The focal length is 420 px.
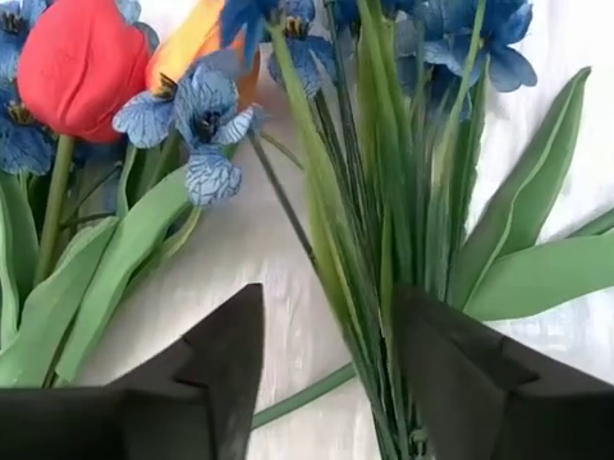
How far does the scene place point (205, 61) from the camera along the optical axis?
0.105 meters

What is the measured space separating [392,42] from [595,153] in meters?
0.074

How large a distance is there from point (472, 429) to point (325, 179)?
0.073 meters

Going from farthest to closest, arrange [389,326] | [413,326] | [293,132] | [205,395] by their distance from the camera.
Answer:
[293,132]
[389,326]
[413,326]
[205,395]

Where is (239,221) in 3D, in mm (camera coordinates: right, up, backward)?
(-25, 3, -154)

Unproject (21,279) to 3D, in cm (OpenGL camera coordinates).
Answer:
(-9.4, -1.6, -13.0)

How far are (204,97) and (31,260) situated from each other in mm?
84

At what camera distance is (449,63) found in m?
0.112

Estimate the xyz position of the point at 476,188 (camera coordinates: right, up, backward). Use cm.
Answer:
(5.5, 1.4, -13.8)

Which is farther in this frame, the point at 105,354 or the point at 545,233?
the point at 105,354

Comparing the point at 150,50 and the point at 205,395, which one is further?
the point at 150,50

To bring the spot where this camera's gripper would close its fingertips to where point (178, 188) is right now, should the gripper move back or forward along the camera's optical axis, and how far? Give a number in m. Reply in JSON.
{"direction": "forward", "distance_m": 0.020}

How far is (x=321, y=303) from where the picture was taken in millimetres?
144

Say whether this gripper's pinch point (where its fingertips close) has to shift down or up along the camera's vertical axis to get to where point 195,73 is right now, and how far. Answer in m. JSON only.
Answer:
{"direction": "up", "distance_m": 0.059}

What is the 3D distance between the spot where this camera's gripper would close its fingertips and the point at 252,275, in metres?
0.048

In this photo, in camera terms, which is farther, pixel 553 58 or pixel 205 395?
pixel 553 58

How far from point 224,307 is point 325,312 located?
63 mm

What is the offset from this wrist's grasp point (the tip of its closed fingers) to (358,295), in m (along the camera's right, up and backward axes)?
(0.009, 0.000, -0.012)

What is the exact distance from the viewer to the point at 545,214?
128 mm

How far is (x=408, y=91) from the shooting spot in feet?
0.398

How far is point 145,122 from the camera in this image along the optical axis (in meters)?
0.110

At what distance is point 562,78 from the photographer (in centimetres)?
13.7

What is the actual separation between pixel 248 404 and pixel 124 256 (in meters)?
0.073

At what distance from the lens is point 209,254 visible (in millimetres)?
155

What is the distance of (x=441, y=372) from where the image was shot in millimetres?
80

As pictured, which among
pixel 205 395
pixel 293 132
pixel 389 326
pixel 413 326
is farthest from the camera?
pixel 293 132

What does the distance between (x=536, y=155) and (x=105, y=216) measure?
0.142 m
